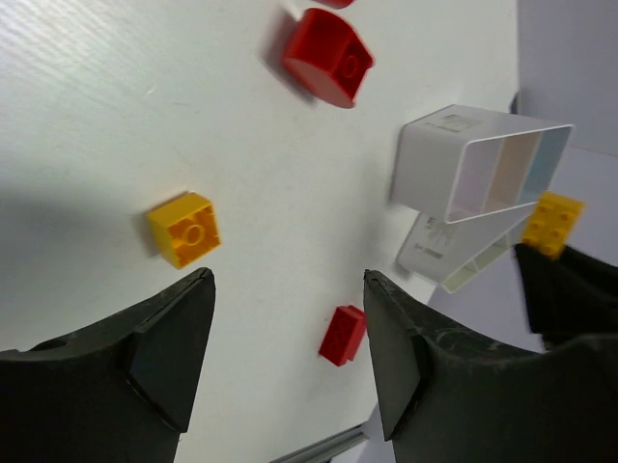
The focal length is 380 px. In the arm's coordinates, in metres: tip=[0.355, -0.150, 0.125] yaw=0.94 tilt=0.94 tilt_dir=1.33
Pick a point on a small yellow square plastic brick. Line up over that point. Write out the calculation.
Small yellow square plastic brick: at (183, 226)
Where the gripper would land: (139, 199)
Error right in the image ≈ 0.011 m
Error up in the image ≈ -0.014 m
Image right, in the arm's axes = (cos(yaw), sin(yaw)) = (cos(0.94), sin(0.94)) = (0.590, 0.808)
Image up, in the arm's axes = (-sin(yaw), cos(yaw)) = (-0.808, 0.590)
Move = error right × image right + error up × image up = 0.011 × (0.590, 0.808) + (-0.014) × (-0.808, 0.590) = (0.018, 0.001) m
Goal = tip + move = (0.355, -0.150) + (0.018, 0.001) = (0.373, -0.149) m
Distance to move = √(0.018² + 0.001²) = 0.018 m
Already lined up (within 0.02 m)? 0.018 < 0.02, so yes
